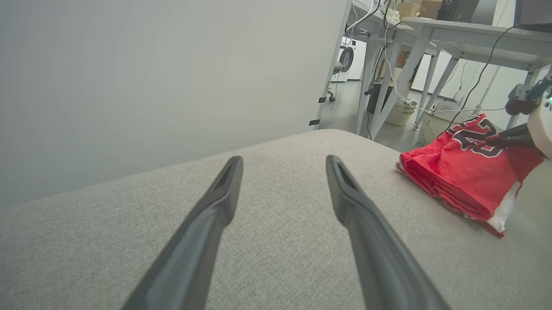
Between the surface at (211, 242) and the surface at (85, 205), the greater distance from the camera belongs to the surface at (85, 205).
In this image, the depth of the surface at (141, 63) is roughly 40 cm.
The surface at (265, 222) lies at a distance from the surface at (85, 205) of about 20 cm.
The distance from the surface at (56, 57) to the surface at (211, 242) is 45 cm.
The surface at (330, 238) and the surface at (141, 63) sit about 44 cm from each other.
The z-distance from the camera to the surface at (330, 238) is 23 cm.
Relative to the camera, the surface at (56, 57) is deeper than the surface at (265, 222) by 9 cm.
